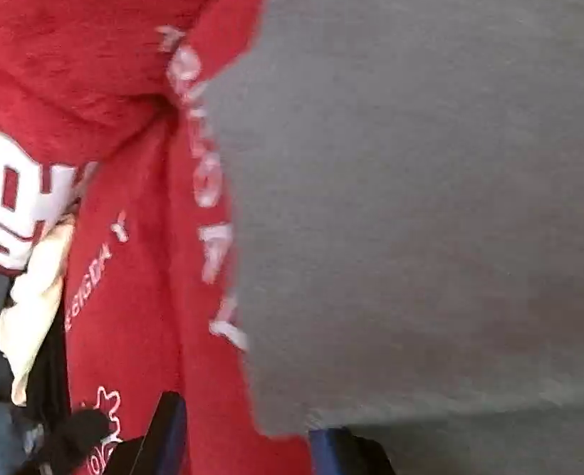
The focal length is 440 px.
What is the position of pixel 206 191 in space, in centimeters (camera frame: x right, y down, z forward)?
(-4.3, -2.4, 21.6)

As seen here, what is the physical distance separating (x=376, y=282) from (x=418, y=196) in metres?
0.02

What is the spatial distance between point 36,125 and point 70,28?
116 mm

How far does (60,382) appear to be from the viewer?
1.619 ft

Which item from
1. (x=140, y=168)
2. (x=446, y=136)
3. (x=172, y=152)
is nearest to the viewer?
(x=446, y=136)

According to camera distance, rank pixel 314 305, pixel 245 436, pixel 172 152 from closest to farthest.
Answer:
pixel 314 305, pixel 245 436, pixel 172 152

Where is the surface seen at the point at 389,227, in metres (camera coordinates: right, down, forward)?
(0.025, -0.003, 0.109)

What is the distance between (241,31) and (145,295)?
205 mm

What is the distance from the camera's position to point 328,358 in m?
0.12

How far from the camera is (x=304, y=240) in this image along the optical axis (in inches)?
5.04

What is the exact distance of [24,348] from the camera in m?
0.49

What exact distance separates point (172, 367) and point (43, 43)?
22.3 centimetres

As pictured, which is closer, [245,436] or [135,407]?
[245,436]

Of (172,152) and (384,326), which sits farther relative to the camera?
(172,152)

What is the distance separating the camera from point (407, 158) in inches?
4.17

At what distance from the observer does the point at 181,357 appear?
0.27 metres

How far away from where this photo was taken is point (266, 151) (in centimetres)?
14.2

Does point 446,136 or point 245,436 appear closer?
point 446,136

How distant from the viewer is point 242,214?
0.15 metres

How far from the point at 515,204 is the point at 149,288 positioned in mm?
270

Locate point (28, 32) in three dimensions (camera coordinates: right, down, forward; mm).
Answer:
(-139, -119, 190)

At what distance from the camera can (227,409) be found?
18.8cm

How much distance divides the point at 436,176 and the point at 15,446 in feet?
2.20
